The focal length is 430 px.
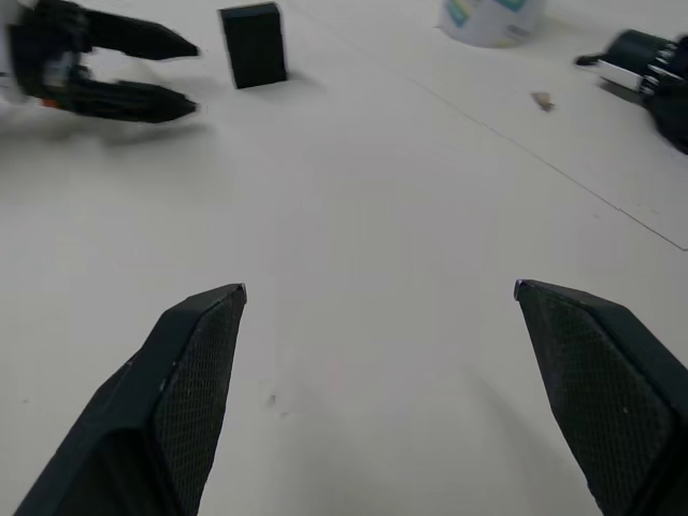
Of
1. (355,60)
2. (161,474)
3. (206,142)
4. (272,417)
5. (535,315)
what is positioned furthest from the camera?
(355,60)

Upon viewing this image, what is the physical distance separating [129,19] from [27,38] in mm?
74

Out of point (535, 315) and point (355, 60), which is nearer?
point (535, 315)

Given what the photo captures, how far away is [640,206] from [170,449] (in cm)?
28.4

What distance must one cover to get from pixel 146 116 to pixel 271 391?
20.8cm

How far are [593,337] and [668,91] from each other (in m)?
0.303

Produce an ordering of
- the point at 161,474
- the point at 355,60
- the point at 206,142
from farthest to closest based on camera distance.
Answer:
1. the point at 355,60
2. the point at 206,142
3. the point at 161,474

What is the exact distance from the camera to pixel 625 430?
6.5 cm

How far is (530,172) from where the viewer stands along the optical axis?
0.893ft

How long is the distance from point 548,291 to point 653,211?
216 mm

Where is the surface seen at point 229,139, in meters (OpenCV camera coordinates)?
(-0.074, -0.080, 0.288)

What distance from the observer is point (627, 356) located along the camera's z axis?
6.5cm

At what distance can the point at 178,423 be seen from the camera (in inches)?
2.52

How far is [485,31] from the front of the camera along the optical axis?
0.367 m

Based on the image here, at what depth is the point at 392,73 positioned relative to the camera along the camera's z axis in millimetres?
351

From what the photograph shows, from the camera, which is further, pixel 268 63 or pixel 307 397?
pixel 268 63

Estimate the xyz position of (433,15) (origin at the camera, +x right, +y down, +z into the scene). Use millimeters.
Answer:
(95, -242, 423)

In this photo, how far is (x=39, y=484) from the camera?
0.171 ft

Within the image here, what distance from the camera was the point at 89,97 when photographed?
0.829ft

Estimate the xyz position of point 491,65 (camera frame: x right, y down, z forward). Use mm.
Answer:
(132, -166, 364)

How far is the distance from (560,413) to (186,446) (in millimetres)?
70

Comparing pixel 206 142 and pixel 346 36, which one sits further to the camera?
pixel 346 36

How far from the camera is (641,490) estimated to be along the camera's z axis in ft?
0.201
